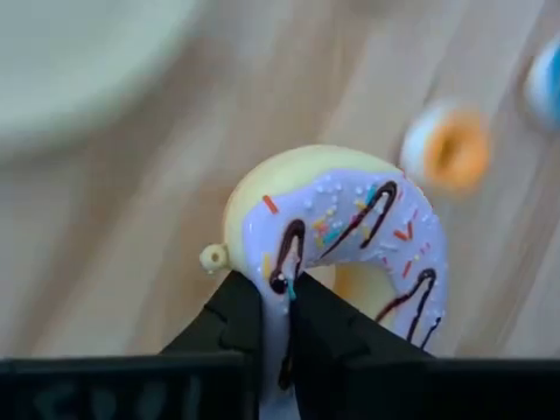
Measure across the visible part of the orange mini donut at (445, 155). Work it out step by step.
True size ≈ 4.8 cm
Opposite edges: (409, 132), (488, 164)
Size in the image = sqrt((488 - 409)^2 + (164 - 132)^2) = 85 px
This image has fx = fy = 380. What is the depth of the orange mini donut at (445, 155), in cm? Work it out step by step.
Distance = focal length * true size / size in the image = 380 * 4.8 / 85 = 21.5 cm
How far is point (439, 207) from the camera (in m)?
0.226
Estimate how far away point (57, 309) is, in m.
0.167
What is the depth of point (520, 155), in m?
0.243
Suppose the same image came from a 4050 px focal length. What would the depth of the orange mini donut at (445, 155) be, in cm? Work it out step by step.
Distance = focal length * true size / size in the image = 4050 * 4.8 / 85 = 228.7 cm
